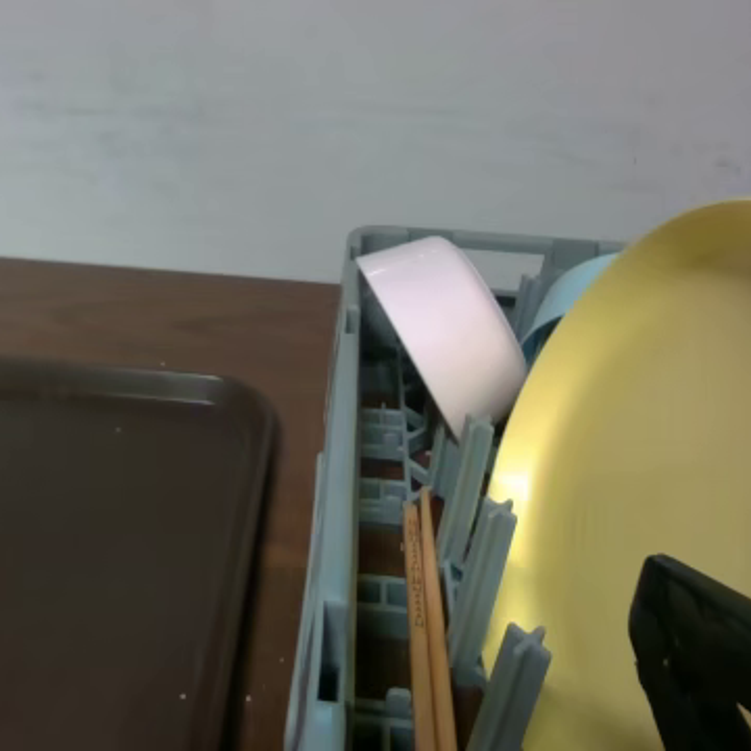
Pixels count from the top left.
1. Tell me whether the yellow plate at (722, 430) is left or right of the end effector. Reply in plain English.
From what I can see, right.
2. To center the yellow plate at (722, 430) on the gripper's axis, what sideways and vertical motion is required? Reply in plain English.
To center the yellow plate at (722, 430) on the tool axis, the gripper moves 5.5 inches to the right and 1.4 inches down.
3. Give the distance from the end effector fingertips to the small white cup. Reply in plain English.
The gap is 9.9 inches.
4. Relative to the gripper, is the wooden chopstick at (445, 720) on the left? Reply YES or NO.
NO
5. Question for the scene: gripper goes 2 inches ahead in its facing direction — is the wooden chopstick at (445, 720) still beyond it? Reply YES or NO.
YES
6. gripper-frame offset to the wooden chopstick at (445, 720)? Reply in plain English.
It's 2.2 inches to the right, 5.5 inches down and 3.7 inches forward.
